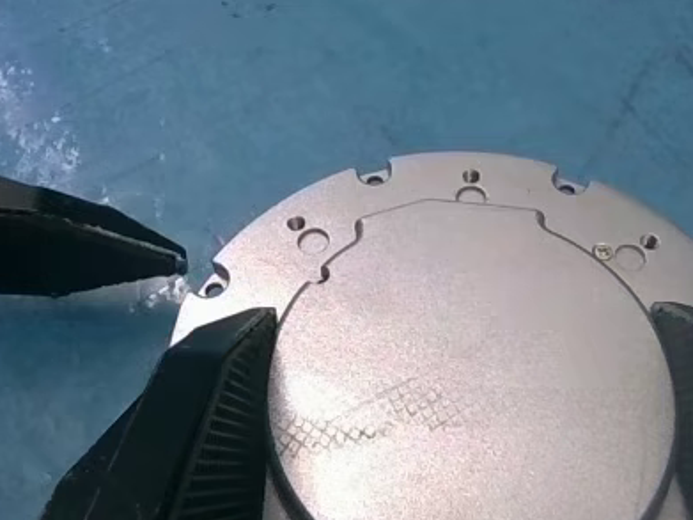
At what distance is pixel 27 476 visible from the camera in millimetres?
143

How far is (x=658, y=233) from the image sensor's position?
11.4 cm

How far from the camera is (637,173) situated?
17.2 centimetres

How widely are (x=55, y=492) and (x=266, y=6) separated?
0.186 m

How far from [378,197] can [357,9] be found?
0.118 metres

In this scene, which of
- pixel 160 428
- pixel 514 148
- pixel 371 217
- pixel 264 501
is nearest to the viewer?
pixel 160 428

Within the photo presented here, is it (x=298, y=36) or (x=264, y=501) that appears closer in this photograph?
(x=264, y=501)

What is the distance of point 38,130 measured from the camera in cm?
20.0

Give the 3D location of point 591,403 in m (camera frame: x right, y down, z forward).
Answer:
(0.033, 0.020, 0.094)

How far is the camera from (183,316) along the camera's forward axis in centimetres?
11.0

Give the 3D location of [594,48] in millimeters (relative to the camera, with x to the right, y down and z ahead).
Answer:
(73, -62, 201)

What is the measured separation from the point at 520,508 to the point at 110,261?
10.0 centimetres

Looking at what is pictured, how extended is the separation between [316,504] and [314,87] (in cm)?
13.9

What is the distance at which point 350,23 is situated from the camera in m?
0.215

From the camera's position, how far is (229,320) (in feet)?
0.332

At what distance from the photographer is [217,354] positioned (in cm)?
8.7

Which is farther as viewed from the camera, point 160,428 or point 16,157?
point 16,157

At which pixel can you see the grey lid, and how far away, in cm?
[472, 407], 9.5 cm
